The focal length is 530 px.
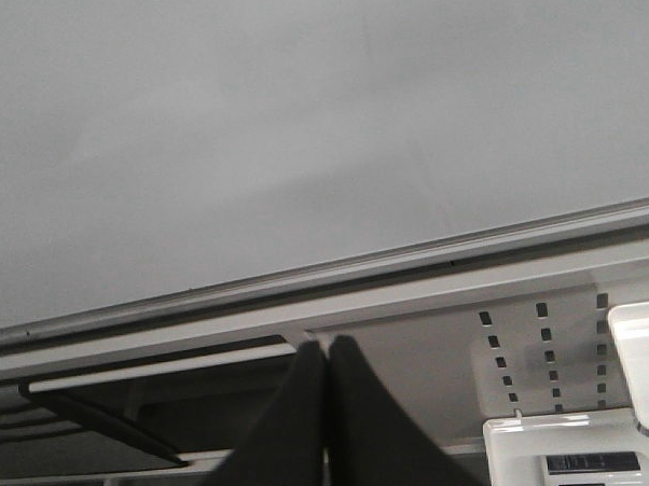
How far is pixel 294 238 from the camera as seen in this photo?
0.315m

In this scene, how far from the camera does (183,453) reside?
72.7 cm

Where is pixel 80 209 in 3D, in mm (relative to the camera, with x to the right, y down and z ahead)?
(-137, -19, 299)

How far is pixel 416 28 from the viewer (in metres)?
0.206

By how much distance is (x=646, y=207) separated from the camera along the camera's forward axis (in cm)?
28.3

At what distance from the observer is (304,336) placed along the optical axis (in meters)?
0.410

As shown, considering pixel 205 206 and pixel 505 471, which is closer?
pixel 205 206

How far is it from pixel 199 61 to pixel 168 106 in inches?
1.16

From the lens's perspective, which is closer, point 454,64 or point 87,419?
point 454,64

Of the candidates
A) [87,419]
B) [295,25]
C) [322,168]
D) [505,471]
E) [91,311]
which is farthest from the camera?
[87,419]

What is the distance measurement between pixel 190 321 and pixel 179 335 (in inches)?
0.57

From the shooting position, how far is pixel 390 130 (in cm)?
24.7

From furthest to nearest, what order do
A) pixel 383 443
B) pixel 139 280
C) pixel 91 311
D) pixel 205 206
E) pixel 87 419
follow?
pixel 87 419
pixel 91 311
pixel 139 280
pixel 205 206
pixel 383 443

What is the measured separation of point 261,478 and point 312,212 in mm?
233

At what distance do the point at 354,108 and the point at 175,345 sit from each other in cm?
27.1

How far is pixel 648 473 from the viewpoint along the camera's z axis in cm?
48.6

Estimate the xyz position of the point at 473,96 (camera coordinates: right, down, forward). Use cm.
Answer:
(6.5, -6.4, 23.0)

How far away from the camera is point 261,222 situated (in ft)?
0.996

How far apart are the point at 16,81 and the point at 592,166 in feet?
0.883

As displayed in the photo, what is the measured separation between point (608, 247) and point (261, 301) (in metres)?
0.236

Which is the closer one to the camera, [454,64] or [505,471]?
[454,64]

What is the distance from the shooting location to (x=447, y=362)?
462 millimetres

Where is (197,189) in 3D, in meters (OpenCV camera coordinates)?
(-0.068, -0.029, 0.283)
